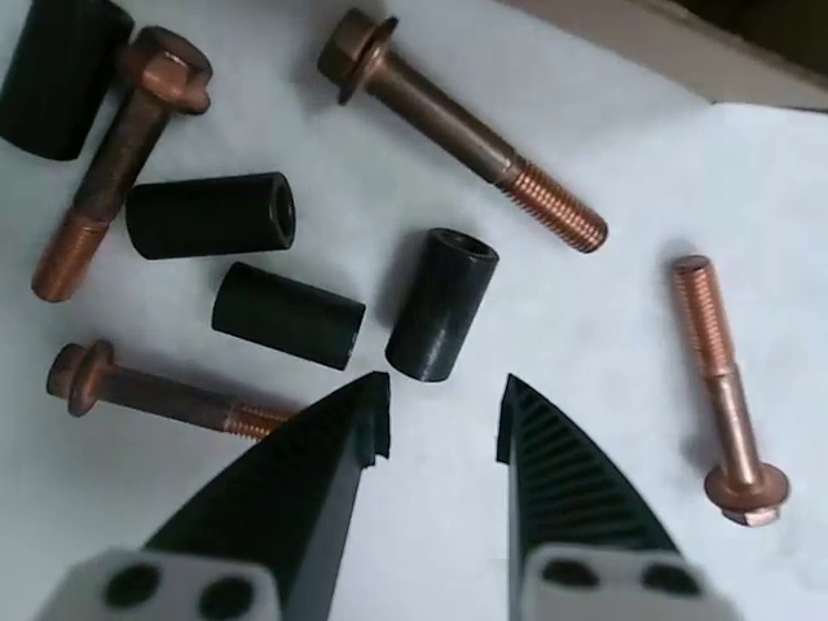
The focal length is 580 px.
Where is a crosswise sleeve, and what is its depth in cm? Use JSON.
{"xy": [287, 316], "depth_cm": 14.0}
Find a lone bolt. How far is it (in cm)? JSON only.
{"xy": [725, 382], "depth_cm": 14.9}
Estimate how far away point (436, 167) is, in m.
0.139
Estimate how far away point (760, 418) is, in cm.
16.3
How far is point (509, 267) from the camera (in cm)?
14.8
